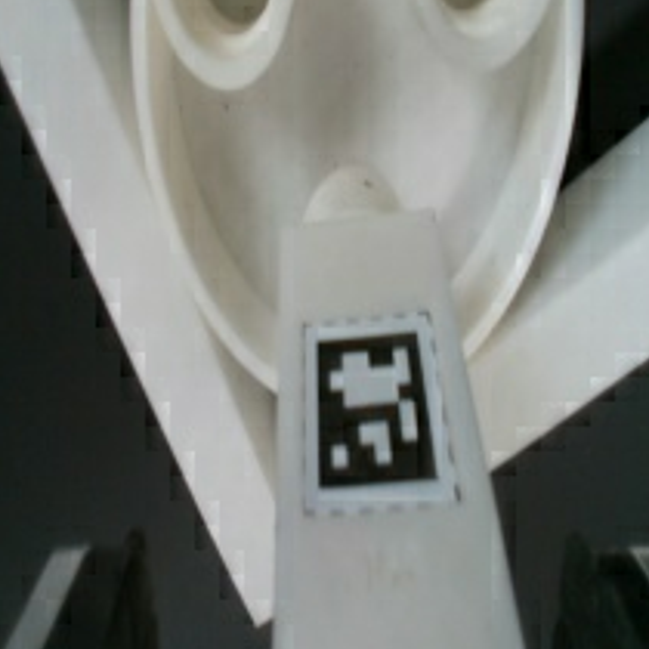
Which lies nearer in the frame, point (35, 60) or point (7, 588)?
point (35, 60)

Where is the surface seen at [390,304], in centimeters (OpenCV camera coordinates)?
(1.4, -0.2, 10.0)

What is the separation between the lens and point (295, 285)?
10.4cm

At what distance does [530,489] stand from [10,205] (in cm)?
17.9

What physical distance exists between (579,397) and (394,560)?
0.258 feet

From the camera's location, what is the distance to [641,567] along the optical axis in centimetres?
7.5

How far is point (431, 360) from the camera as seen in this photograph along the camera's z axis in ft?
0.307

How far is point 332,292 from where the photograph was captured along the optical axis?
0.336ft

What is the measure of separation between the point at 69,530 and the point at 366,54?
0.473 feet

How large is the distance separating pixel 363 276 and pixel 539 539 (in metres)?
0.114

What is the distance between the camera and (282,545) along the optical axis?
0.078 meters

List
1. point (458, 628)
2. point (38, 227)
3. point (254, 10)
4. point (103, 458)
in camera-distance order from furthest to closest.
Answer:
point (103, 458)
point (38, 227)
point (254, 10)
point (458, 628)

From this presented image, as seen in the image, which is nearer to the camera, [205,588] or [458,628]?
[458,628]

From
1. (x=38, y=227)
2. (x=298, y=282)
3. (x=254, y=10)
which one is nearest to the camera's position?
(x=298, y=282)

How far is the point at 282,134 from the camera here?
136mm

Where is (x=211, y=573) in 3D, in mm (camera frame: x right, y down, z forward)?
(-43, 53, 186)

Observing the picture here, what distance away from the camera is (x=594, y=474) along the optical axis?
0.171 m

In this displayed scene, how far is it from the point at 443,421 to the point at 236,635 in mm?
133

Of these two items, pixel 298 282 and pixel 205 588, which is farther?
pixel 205 588

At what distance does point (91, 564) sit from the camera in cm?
7.6

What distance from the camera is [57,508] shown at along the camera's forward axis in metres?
0.179

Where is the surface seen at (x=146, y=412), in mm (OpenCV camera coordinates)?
(-61, 17, 168)

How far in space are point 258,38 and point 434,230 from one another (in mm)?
47
